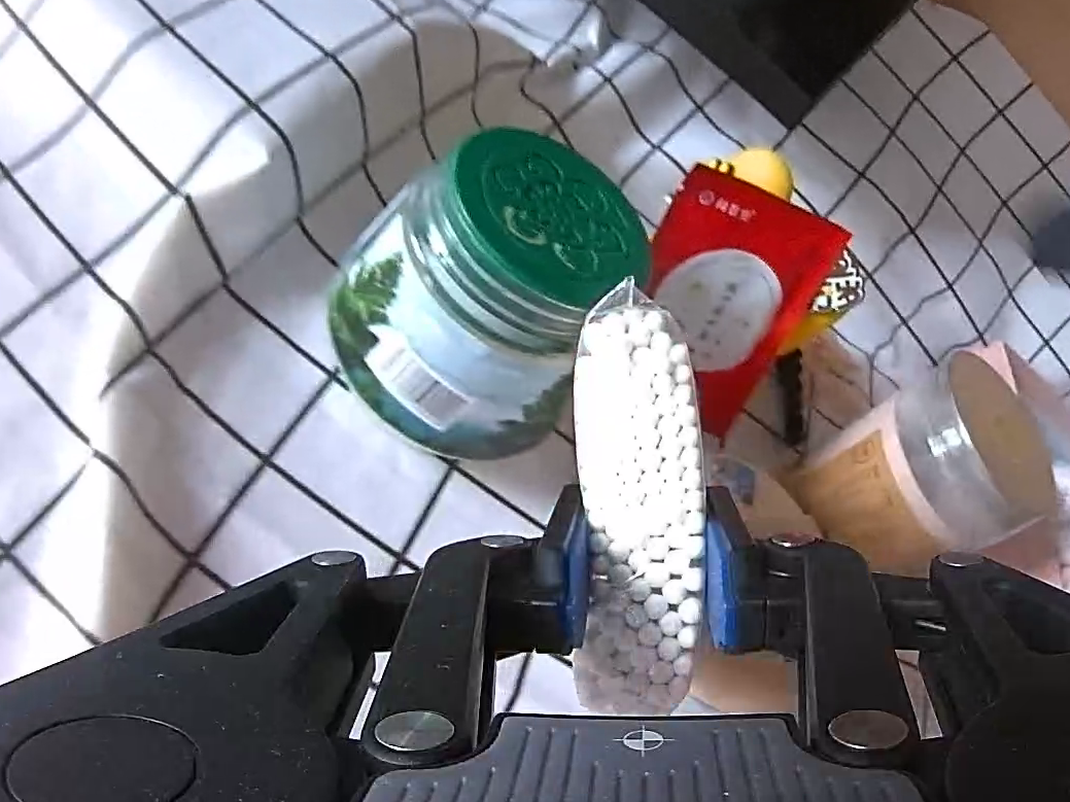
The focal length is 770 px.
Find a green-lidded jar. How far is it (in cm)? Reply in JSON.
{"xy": [474, 321], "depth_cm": 18.6}
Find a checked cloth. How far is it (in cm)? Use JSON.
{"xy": [72, 74], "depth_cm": 19.4}
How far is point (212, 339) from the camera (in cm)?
20.2
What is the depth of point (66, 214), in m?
0.184
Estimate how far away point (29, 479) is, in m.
0.144
